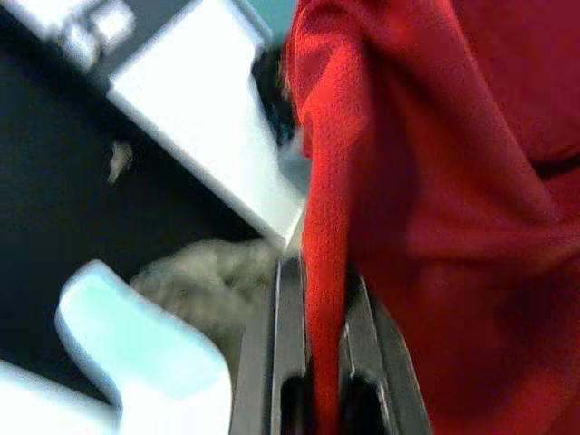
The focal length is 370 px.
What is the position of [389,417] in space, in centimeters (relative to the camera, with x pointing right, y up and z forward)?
(1.6, -3.4, 6.1)

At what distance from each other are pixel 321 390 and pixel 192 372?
847 mm

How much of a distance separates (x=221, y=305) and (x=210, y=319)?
4.6cm

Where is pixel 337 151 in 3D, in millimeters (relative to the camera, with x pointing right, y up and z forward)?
(9, 13, 76)

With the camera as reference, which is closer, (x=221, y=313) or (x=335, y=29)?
(x=335, y=29)

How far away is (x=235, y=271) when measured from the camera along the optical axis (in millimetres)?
1029

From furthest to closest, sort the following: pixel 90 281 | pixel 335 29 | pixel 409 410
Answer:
1. pixel 90 281
2. pixel 335 29
3. pixel 409 410

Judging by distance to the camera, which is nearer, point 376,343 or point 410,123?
point 376,343

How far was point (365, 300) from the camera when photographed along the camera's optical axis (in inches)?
2.97

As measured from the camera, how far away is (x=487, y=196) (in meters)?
0.099

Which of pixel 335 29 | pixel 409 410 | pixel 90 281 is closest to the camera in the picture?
pixel 409 410

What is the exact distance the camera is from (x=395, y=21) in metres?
0.087

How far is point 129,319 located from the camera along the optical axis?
0.785 meters

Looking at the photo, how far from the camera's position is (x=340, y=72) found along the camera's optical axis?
8.4cm

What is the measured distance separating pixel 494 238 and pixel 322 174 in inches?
2.29

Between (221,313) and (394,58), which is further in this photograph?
(221,313)

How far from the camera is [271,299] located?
79mm

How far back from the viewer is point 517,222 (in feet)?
0.329

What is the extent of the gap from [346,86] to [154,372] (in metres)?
0.934

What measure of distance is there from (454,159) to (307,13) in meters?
0.054

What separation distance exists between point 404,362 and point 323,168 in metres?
0.040

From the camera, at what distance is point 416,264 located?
10.7cm

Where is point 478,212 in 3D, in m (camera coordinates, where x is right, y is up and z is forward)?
(0.052, 0.001, 0.101)
